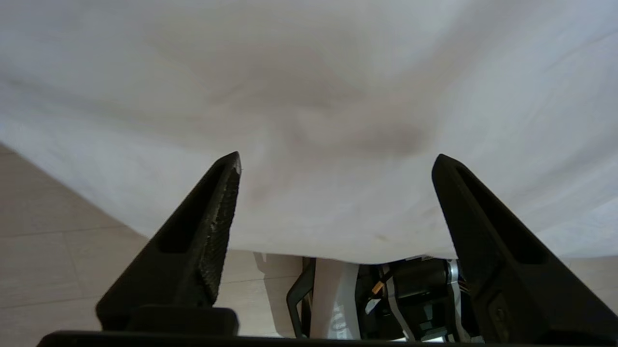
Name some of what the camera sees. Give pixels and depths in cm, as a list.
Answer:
- duvet (309,120): 12.2 cm

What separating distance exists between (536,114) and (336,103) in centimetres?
8.1

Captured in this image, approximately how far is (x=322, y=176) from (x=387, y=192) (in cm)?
3.2

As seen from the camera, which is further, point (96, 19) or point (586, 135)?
point (586, 135)

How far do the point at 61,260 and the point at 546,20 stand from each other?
1035 millimetres

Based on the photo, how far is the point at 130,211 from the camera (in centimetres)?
16.1

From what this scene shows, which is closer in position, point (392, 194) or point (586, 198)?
point (392, 194)

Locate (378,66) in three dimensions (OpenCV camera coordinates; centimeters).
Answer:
(2.2, -3.8, 10.6)

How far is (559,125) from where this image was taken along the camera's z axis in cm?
13.3

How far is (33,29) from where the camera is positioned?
10.7 centimetres

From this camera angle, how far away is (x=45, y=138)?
141 mm

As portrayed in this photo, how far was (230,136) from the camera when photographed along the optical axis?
12.8 cm

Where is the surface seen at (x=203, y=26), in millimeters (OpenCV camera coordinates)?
(-37, -52, 104)

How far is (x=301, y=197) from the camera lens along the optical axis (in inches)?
5.82

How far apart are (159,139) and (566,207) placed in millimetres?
228

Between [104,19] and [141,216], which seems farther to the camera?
[141,216]

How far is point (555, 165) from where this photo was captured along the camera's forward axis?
0.504 feet

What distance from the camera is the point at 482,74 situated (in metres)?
0.109
